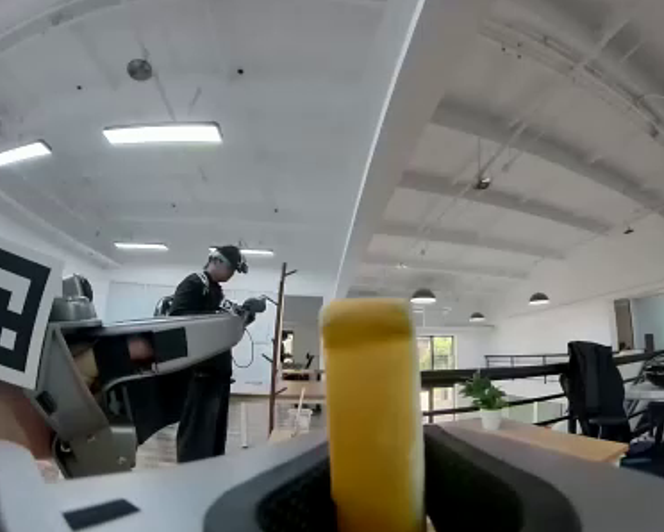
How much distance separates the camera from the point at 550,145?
8.624 ft

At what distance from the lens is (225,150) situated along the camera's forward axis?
12.215 feet

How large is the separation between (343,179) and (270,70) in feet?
6.408

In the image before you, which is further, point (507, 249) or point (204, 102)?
point (507, 249)

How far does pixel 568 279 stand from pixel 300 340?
6385mm

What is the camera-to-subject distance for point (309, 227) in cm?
577.5

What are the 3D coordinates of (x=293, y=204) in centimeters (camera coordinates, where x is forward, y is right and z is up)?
(494.0, -69.9, 110.3)

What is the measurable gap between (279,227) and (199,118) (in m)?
2.881

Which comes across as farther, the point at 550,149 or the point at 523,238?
the point at 523,238

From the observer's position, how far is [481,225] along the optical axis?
490.7 cm

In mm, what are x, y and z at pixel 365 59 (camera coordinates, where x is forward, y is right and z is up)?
(2266, 225, 1947)

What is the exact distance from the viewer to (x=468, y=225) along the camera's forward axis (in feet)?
16.438

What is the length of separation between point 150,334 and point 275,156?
13.183ft

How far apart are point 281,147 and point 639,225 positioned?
6.757m

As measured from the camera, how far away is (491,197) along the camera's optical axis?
398.9 cm

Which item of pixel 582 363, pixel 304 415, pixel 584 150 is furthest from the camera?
pixel 584 150

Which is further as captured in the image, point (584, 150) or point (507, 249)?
point (507, 249)

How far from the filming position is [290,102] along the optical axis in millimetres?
2868

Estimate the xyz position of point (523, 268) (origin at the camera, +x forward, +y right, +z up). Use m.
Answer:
(5.977, 4.978, 0.029)

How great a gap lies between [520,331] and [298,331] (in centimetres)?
551.4

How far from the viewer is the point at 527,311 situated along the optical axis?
5.656 meters

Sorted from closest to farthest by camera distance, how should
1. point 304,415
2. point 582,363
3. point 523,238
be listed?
point 304,415
point 582,363
point 523,238

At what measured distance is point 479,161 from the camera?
10.710 feet
